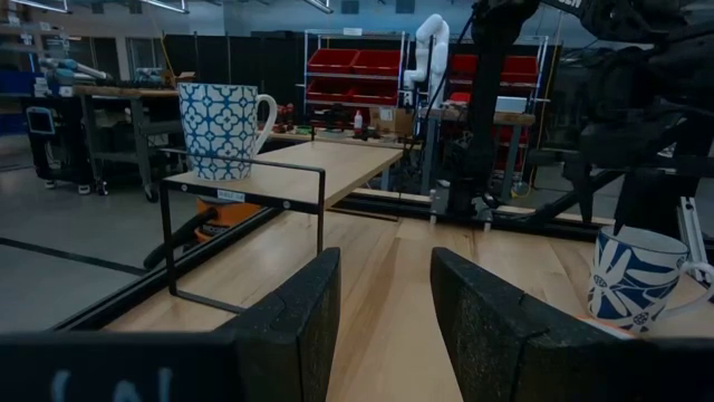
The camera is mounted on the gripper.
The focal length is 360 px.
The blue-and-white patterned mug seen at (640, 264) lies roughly 413 millimeters from the fingertips.
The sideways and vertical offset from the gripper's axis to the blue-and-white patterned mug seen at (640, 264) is 297 millimeters right and 139 millimeters down.
